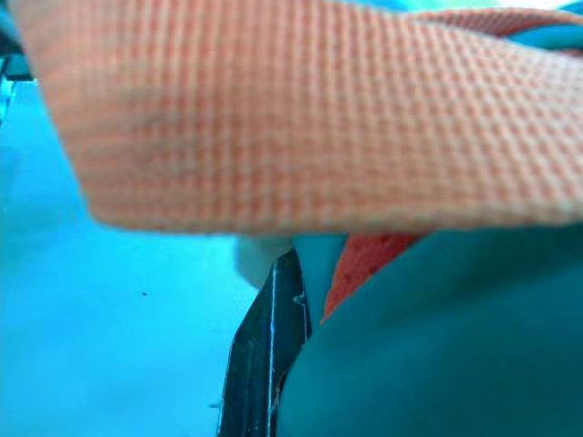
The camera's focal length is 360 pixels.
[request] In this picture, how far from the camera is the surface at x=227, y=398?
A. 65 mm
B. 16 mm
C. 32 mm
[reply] A
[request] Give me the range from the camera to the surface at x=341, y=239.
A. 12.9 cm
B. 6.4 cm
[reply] B
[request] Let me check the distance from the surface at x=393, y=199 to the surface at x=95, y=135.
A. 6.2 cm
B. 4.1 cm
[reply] B
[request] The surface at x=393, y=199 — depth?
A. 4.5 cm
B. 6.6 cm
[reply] A
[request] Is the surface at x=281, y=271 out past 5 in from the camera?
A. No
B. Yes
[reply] A
